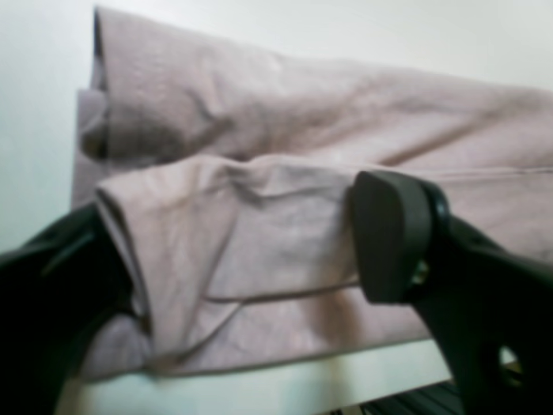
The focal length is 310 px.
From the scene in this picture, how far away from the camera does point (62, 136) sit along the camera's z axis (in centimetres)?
10.4

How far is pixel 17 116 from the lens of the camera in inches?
3.91

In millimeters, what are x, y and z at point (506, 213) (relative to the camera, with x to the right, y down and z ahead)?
(108, 3, 152)

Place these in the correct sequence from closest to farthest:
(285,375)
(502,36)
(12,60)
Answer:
1. (12,60)
2. (285,375)
3. (502,36)

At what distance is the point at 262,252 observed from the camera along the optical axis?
0.103m

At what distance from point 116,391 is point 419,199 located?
0.120 metres

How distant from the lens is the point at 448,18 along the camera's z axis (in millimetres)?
177

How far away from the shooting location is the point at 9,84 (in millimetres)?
98

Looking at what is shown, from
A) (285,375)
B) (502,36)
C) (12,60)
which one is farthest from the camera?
(502,36)

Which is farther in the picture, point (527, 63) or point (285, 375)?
point (527, 63)

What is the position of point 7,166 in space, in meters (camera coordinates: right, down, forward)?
(-0.089, -0.014, 0.099)

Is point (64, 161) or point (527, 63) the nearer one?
point (64, 161)

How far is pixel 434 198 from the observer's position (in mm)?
77

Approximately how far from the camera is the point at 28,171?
101 millimetres

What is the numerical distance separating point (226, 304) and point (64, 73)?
9.6 cm

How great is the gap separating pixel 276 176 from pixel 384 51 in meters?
0.105

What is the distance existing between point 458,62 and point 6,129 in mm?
216

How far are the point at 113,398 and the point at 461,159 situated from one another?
0.569 ft

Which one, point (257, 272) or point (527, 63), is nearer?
point (257, 272)

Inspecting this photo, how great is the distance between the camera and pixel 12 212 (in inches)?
3.92

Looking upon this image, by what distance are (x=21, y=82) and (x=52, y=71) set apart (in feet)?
0.034

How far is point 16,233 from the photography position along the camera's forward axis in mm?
100

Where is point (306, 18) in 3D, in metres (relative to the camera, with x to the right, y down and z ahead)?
(0.013, -0.086, 0.143)
